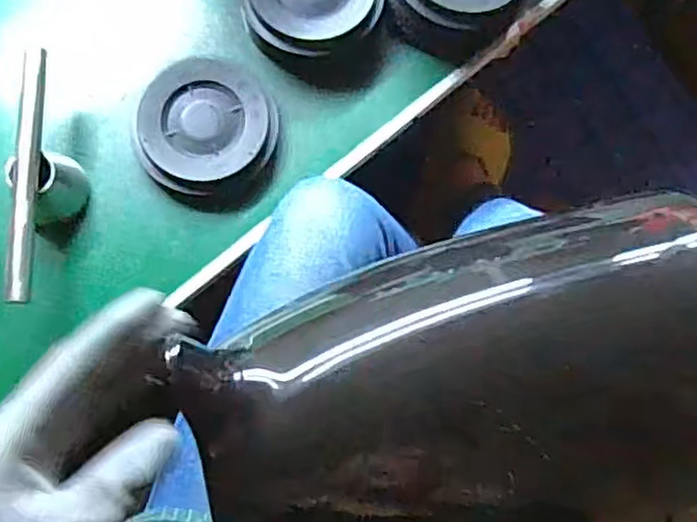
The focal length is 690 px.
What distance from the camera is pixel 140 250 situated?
58.4 cm

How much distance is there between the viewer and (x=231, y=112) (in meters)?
0.572

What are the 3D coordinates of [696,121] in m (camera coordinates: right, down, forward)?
(0.519, -0.215, 1.078)

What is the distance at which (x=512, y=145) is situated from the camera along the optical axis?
1.013 metres

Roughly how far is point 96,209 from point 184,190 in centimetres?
7.9

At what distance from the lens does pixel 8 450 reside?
277 mm

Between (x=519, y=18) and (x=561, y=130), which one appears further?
(x=561, y=130)

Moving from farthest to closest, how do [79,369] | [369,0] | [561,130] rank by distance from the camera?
[561,130], [369,0], [79,369]

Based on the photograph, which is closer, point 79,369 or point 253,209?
point 79,369

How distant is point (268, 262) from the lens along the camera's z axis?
1.680 ft

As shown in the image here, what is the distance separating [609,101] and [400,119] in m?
0.565

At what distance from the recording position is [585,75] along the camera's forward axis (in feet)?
3.389

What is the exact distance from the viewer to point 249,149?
56.7 cm

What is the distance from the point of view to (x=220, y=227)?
1.923 ft

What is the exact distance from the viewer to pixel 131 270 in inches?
22.83

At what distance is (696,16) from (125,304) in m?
1.064

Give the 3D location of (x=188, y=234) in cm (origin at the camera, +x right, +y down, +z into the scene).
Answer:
(-14.2, -2.4, 58.7)

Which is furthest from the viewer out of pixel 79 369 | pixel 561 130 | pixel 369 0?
pixel 561 130

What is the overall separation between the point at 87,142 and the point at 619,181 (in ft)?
2.602

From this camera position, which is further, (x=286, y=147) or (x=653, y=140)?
(x=653, y=140)

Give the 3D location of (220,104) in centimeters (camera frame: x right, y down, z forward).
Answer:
(-11.1, -13.4, 57.2)

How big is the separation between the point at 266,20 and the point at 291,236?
20.0 centimetres

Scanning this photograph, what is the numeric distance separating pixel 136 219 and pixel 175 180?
5.3 cm
